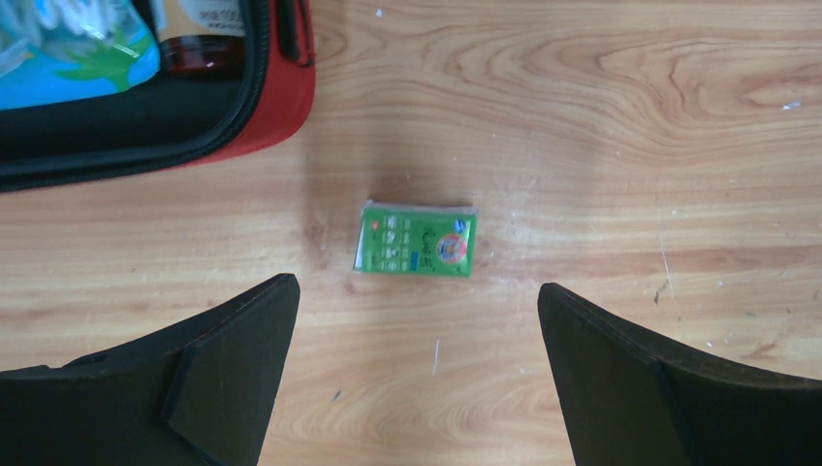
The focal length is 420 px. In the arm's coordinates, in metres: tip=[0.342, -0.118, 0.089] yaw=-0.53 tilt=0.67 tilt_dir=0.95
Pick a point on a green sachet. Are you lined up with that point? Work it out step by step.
Green sachet: pixel (415, 238)
Going straight down, the gripper lands at: (409, 250)
Error right in the picture ≈ 0.002 m
Error up in the picture ≈ 0.006 m
Picture right, in the arm's axes = (cos(yaw), sin(yaw)) = (cos(-0.53), sin(-0.53)) = (0.863, -0.506)
Picture up, in the arm's axes = (-sin(yaw), cos(yaw)) = (0.506, 0.863)
Move = error right × picture right + error up × picture up = 0.002 × (0.863, -0.506) + 0.006 × (0.506, 0.863) = (0.005, 0.004) m
Goal = tip + move = (0.342, -0.118) + (0.005, 0.004) = (0.347, -0.114) m
Length of the move = √(0.005² + 0.004²) = 0.006 m
Lined up (within 0.02 m)? 0.006 < 0.02, so yes
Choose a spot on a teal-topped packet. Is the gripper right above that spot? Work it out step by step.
Teal-topped packet: pixel (78, 46)
Going straight down, the gripper lands at: (409, 250)
Error right in the picture ≈ -0.131 m
Error up in the picture ≈ 0.085 m
Picture right, in the arm's axes = (cos(yaw), sin(yaw)) = (cos(-0.53), sin(-0.53)) = (0.863, -0.506)
Picture up, in the arm's axes = (-sin(yaw), cos(yaw)) = (0.506, 0.863)
Move = error right × picture right + error up × picture up = -0.131 × (0.863, -0.506) + 0.085 × (0.506, 0.863) = (-0.070, 0.140) m
Goal = tip + move = (0.342, -0.118) + (-0.070, 0.140) = (0.272, 0.022) m
Length of the move = √((-0.070)² + 0.140²) = 0.157 m
Lined up (within 0.02 m)? 0.157 ≥ 0.02, so no
